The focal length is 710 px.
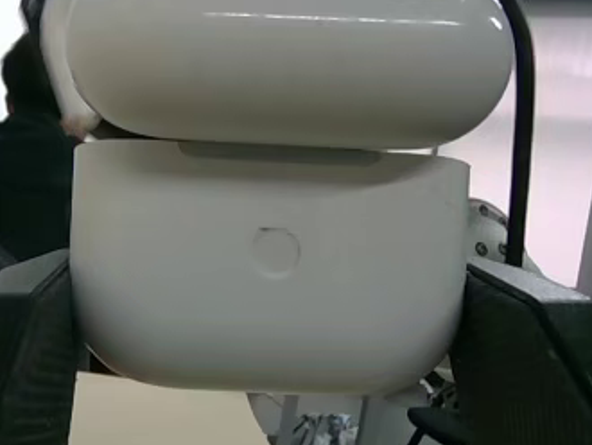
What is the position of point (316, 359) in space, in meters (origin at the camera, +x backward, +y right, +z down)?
(-0.088, 0.002, 0.017)

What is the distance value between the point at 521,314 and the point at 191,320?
1.49 inches

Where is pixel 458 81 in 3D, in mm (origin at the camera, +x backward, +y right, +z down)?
(-79, 17, -15)

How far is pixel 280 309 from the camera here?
0.285 ft

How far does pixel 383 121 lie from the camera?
8.1 cm

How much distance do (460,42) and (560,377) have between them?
0.118ft

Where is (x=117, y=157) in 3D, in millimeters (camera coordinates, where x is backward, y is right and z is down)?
(-86, -22, -8)

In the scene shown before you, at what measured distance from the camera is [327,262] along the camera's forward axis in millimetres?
88

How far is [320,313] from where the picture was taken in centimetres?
8.8

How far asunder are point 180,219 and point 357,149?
23 mm

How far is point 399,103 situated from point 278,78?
0.013 meters

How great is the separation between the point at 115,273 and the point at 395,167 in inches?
1.45

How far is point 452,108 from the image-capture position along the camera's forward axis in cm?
8.0

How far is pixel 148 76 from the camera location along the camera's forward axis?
0.076 meters

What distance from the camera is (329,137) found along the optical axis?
0.269ft

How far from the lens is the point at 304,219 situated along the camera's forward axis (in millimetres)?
87

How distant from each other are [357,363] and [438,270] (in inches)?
0.60

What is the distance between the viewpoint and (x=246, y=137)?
3.23 inches
